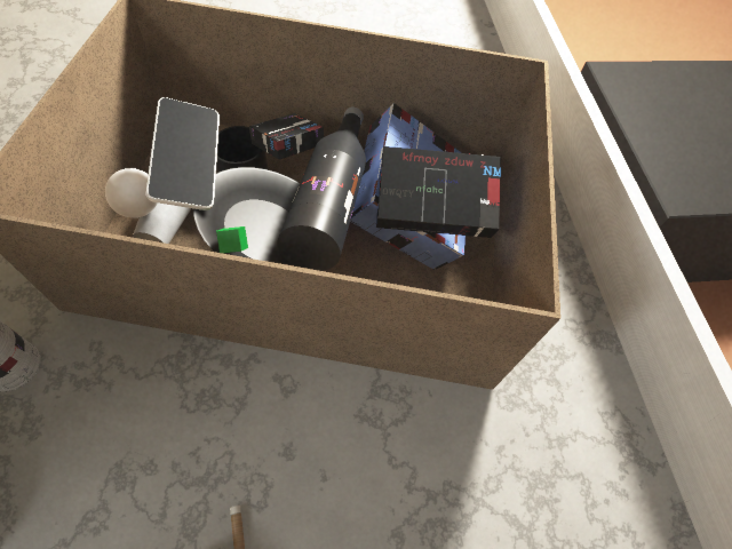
How far away does the block near column 232, row 239 sit from the point where this was shot?
About 21.8 inches.
How far from the camera would you say the phone near column 183, row 156 is?
About 23.5 inches.
Pick the farther one: the point at column 557, row 181 or the box near column 439, row 192.
The point at column 557, row 181.
Estimate depth: the bottle near column 325, row 199.
About 22.6 inches.
